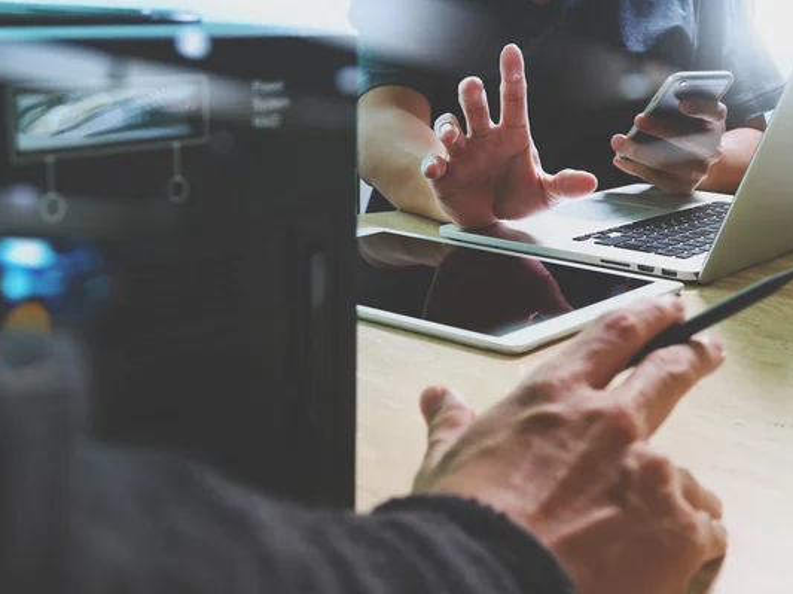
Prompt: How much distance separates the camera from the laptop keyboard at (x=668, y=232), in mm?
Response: Approximately 1116 millimeters

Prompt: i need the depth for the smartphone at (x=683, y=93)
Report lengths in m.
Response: Approximately 1.215 meters

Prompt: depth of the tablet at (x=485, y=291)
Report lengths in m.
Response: Approximately 0.963 meters

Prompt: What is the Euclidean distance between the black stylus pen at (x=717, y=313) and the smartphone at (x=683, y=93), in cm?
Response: Approximately 52.3 centimeters

